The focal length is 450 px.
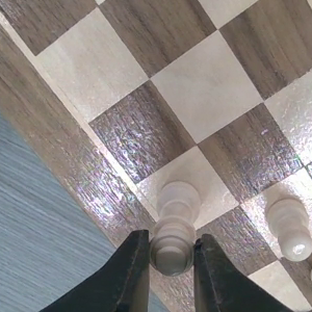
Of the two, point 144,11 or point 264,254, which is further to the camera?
point 264,254

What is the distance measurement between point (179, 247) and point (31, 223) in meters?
0.11

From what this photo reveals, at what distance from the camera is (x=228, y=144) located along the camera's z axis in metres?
0.17

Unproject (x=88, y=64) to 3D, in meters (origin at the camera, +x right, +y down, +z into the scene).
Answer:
(-0.024, -0.033, 0.169)

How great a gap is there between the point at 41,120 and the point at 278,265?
0.376ft

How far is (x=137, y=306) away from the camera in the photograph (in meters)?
0.09

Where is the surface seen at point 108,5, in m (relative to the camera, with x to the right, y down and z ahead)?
(-0.016, -0.052, 0.162)

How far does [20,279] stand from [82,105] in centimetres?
11.1

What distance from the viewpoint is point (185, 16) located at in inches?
6.31

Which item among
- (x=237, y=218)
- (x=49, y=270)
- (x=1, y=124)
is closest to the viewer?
(x=237, y=218)

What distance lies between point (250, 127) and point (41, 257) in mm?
126

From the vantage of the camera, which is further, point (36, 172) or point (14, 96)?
point (36, 172)

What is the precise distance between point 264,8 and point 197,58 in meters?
0.03

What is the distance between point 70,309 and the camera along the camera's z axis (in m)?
0.08

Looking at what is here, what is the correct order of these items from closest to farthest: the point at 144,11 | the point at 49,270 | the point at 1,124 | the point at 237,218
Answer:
the point at 144,11
the point at 237,218
the point at 1,124
the point at 49,270

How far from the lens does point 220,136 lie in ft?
0.57

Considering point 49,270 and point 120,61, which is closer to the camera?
point 120,61

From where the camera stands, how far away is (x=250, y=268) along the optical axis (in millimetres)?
190

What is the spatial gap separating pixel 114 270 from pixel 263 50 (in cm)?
9.9

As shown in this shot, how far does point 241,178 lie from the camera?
0.18 m

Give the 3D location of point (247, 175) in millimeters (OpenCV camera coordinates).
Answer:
(37, 8, 177)

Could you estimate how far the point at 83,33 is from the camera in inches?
6.54

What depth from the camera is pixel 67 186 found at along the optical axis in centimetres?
18.7
